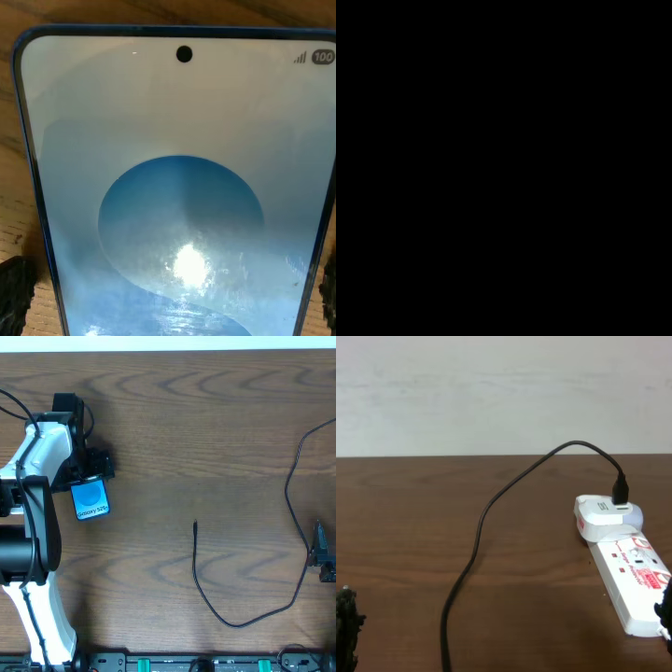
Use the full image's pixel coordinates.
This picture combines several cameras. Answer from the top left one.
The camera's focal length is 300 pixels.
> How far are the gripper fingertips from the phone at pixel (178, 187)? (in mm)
Estimated at 35 mm.
